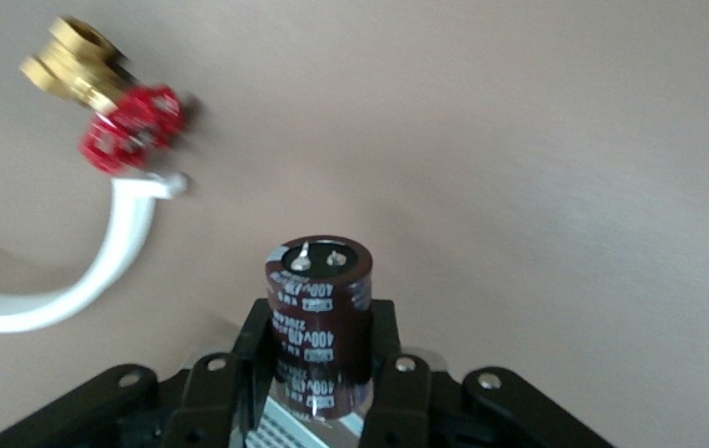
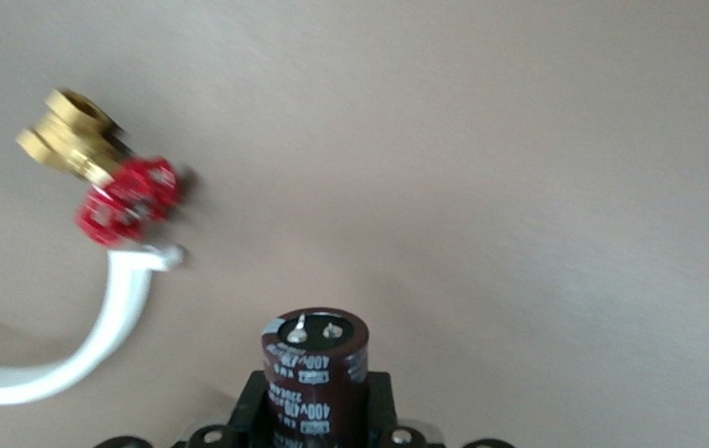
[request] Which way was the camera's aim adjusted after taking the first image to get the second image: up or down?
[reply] up
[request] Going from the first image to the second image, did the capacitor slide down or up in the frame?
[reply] down
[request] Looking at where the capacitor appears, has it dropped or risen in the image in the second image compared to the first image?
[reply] dropped
